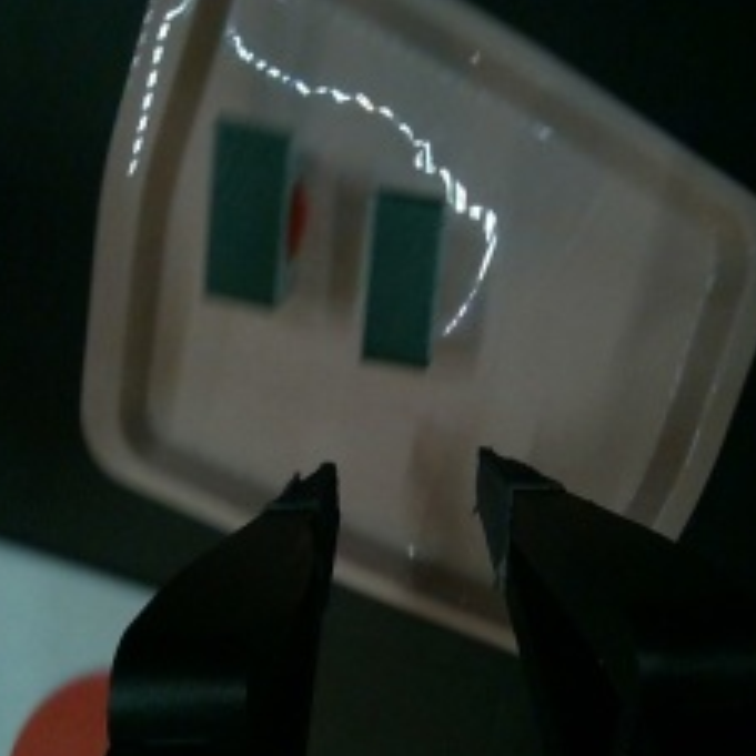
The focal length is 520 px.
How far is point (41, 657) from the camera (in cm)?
22.0
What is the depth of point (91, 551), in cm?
21.2
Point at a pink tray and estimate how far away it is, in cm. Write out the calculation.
Location: (637, 234)
Edges: (103, 178), (727, 419)
Span in pixels = √((727 - 103)² + (419 - 178)²) = 669 px
Actual span ≈ 24.7 cm
Distance = focal length × actual span / span in pixels = 520 × 24.7 / 669 = 19.2 cm
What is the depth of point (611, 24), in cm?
17.8
